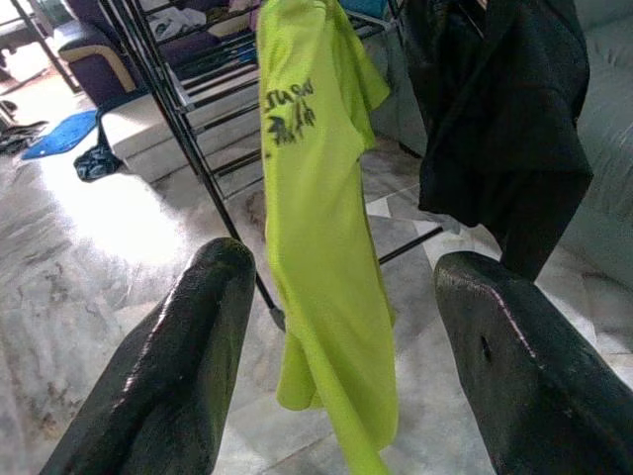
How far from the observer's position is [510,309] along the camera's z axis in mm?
68

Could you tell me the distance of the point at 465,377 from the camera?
3.32 inches

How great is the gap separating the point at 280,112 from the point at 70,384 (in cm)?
95.6

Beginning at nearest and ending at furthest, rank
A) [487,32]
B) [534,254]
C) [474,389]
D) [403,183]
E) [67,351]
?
[474,389]
[487,32]
[534,254]
[67,351]
[403,183]

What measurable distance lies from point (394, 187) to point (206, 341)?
1.221 meters

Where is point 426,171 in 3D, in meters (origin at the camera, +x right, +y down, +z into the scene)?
(0.126, -0.076, 0.469)

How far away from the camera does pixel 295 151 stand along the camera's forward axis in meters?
0.322

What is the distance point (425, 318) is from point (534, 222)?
0.497 metres

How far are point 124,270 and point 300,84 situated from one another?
1.082 metres

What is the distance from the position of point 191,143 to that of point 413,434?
2.222ft

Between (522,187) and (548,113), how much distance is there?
3.28 inches

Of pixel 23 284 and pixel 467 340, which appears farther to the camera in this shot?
pixel 23 284

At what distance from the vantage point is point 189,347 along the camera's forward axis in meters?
0.060

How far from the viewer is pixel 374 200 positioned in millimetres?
1215

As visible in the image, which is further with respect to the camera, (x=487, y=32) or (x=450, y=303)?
(x=487, y=32)

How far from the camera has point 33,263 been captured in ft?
4.382

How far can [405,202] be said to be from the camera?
1.193 metres

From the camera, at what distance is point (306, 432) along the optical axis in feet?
2.470

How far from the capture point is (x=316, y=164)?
33.5 centimetres

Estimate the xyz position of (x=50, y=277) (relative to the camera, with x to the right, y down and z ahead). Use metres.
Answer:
(-0.848, 0.129, 1.263)

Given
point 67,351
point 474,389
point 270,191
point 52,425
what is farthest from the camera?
point 67,351

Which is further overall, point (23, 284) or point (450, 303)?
point (23, 284)

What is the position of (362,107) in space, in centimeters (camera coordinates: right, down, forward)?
(5.2, -15.7, 48.7)
